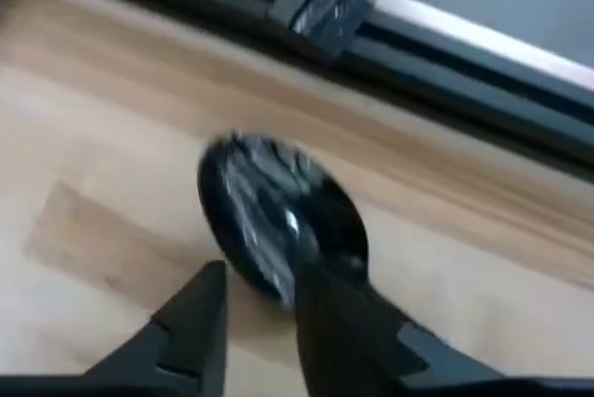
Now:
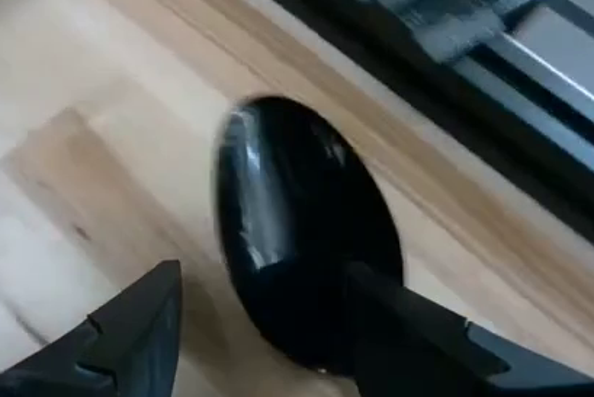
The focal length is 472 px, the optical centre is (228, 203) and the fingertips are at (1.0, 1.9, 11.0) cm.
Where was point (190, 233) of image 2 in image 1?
[196, 249]
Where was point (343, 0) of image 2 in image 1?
[248, 21]
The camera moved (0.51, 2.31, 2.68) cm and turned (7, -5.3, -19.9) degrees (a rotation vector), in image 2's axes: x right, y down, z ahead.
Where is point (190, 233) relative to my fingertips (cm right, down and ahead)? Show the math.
In image 1: (196, 249)
Lens distortion: small
Corrected for the turn = (196, 249) rotated by (-7, 5.3, 19.9) degrees = (215, 300)
Shift in y = 300 - 233 = 67 px
Pixels from centre = 300 - 203 = 97 px
Depth = (focal length * move down - pixels from centre * move ahead) / shift = (472 * 2.31 - 97 * 2.68) / 67 = (1090.32 - 259.96) / 67 = 830.36 / 67 = 12.4 cm
Right of the camera = (x - centre x) * depth / focal length = (190 - 228) * 12.4 / 472 = -1.0 cm
Down from the camera = (y - centre y) * depth / focal length = (233 - 203) * 12.4 / 472 = 0.8 cm
Offset = (right, down, depth) - fingertips = (-1.0, 0.8, 12.4) - (1.0, 1.9, 11.0) = (-2.0, -1.1, 1.4) cm
Would closing now pinch that exact spot? no
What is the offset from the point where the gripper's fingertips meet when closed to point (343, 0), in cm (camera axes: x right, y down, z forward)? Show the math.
In image 1: (248, 21)
Lens distortion: small
Corrected for the turn = (248, 21) rotated by (-7, 5.3, 19.9) degrees = (340, 106)
Shift in y = 106 - 0 = 106 px
Pixels from centre = 106 - 203 = -97 px
Depth = (focal length * move down - pixels from centre * move ahead) / shift = (472 * 2.31 - (-97) * 2.68) / 106 = (1090.32 - (-259.96)) / 106 = 1350.28 / 106 = 12.7 cm
Right of the camera = (x - centre x) * depth / focal length = (343 - 228) * 12.7 / 472 = 3.1 cm
Down from the camera = (y - centre y) * depth / focal length = (0 - 203) * 12.7 / 472 = -5.5 cm
Offset = (right, down, depth) - fingertips = (3.1, -5.5, 12.7) - (1.0, 1.9, 11.0) = (2.1, -7.4, 1.7) cm
Would closing now pinch that exact spot? no
